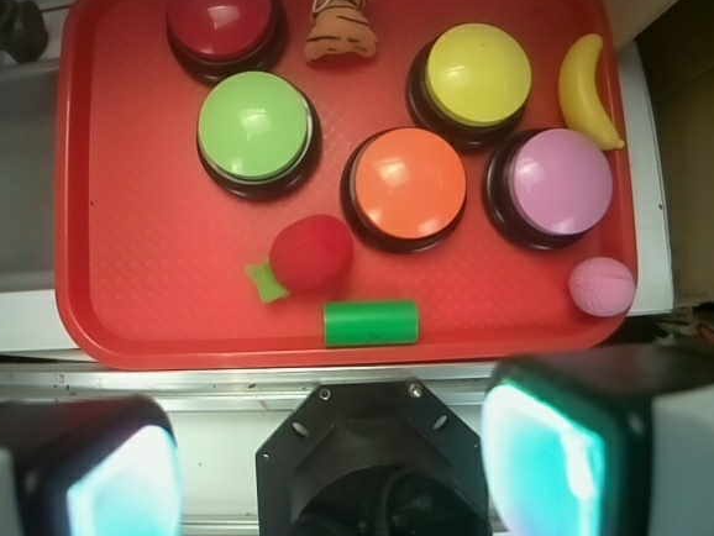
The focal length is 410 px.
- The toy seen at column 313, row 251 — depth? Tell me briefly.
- Close to 24.7 cm.
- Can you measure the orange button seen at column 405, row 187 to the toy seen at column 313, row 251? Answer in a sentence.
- I get 7.1 cm.
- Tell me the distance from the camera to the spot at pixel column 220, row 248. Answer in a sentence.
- That's 28.1 cm.
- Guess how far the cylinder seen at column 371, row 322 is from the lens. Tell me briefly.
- 26.5 cm, roughly.
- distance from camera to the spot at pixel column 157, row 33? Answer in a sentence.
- It's about 28.7 cm away.
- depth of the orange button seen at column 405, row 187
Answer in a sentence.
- I'd estimate 25.7 cm.
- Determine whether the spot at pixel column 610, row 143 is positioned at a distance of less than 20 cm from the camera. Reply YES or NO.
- NO
